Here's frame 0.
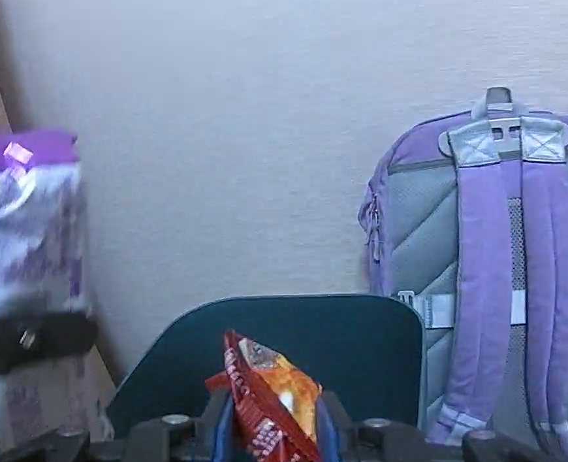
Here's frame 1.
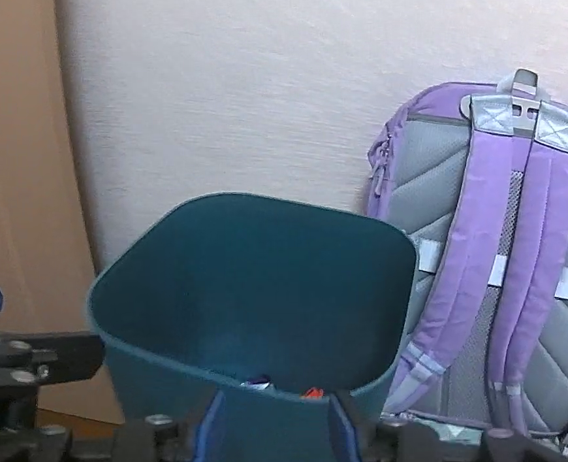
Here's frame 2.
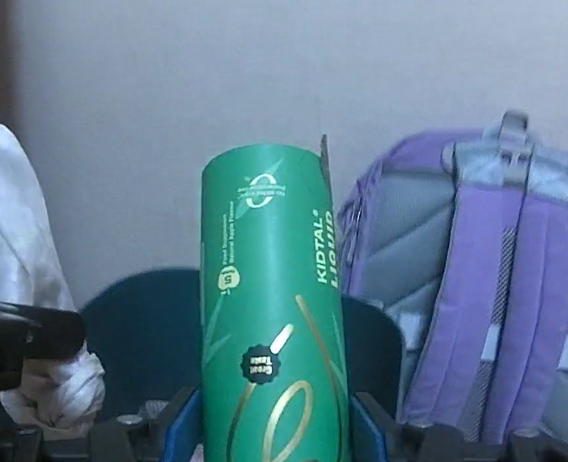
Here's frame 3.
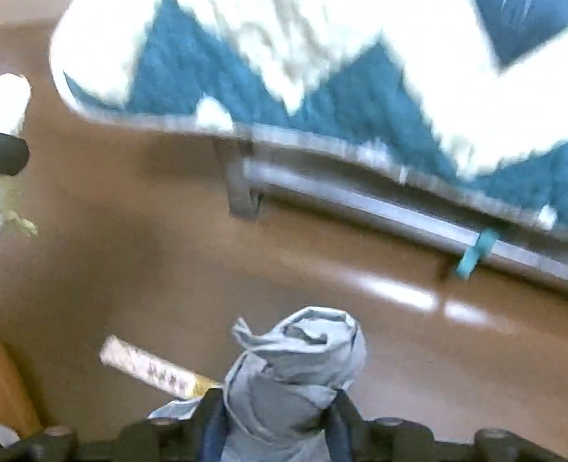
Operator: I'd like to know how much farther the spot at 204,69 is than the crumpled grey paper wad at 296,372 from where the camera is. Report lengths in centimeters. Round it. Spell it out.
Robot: Twenty-two centimetres.
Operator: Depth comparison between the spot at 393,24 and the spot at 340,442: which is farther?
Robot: The spot at 393,24.
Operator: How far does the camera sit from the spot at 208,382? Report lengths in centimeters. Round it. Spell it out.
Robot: Fifty-one centimetres.
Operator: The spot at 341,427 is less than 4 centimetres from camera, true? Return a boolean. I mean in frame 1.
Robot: False
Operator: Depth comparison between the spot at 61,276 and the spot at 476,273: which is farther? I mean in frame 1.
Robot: The spot at 61,276.
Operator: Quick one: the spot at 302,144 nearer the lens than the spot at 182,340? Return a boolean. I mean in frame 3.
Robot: True
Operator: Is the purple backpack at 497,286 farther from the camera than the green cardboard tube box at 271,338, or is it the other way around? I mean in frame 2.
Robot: The purple backpack.
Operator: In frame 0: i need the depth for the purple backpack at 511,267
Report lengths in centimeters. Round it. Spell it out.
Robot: Forty-five centimetres.
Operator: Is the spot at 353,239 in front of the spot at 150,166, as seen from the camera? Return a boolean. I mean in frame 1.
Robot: True
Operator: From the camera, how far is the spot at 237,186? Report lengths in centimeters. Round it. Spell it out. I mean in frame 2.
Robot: Fifteen centimetres.
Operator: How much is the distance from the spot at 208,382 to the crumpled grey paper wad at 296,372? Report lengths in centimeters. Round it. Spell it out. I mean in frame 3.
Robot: Forty-two centimetres.
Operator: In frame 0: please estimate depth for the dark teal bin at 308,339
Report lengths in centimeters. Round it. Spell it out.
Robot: Forty-three centimetres.
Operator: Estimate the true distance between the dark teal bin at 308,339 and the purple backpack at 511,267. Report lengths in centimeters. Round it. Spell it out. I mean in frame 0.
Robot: Twenty-two centimetres.
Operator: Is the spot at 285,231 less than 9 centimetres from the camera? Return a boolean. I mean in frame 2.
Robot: False
